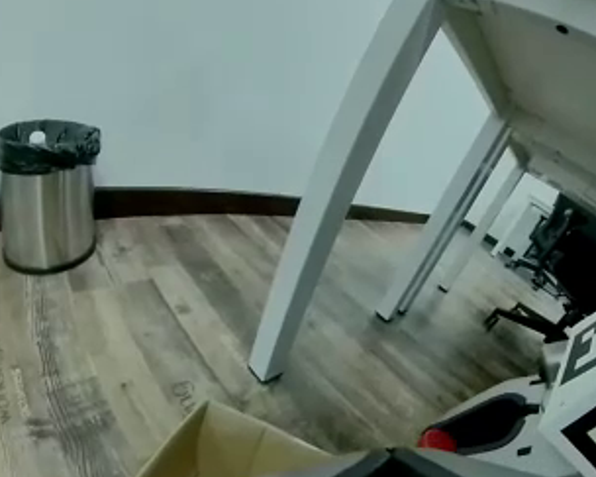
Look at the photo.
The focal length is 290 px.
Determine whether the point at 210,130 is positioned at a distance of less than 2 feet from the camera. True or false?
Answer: false
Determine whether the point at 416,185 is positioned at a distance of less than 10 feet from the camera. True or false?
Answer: true
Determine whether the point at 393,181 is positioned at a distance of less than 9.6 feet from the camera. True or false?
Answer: true
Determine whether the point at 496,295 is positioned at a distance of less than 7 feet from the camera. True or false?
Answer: true
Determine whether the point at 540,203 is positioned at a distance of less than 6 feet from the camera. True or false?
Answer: false
